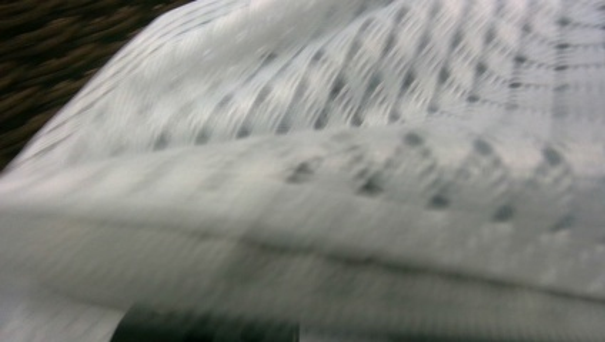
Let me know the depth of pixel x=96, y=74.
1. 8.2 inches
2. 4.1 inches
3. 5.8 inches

2. 4.1 inches

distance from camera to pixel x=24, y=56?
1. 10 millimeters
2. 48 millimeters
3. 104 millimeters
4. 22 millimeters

3. 104 millimeters

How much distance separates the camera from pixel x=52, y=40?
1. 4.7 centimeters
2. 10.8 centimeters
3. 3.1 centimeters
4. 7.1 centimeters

2. 10.8 centimeters

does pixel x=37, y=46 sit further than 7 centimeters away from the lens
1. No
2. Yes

2. Yes

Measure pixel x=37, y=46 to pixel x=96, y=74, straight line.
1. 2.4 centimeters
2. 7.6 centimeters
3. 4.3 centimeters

1. 2.4 centimeters

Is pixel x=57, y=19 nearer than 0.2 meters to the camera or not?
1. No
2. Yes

2. Yes

